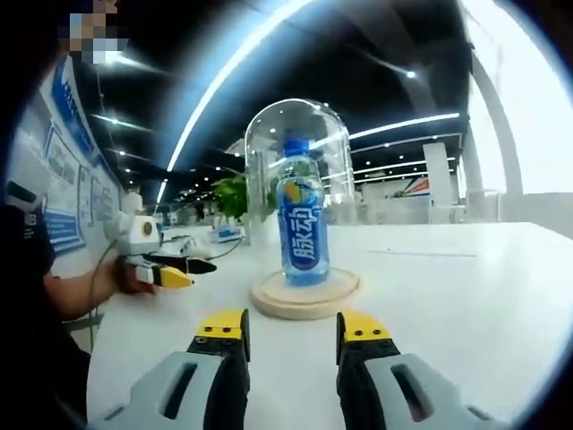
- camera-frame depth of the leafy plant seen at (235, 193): 0.63m
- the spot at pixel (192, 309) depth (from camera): 0.21m
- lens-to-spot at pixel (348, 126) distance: 3.60m
